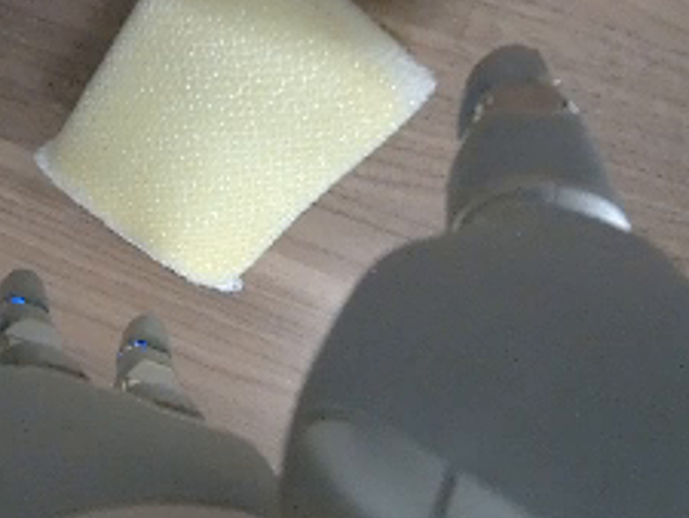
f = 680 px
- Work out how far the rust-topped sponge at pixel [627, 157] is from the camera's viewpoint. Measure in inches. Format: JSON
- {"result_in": null}
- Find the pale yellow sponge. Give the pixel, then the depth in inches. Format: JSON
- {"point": [237, 84], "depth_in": 6.8}
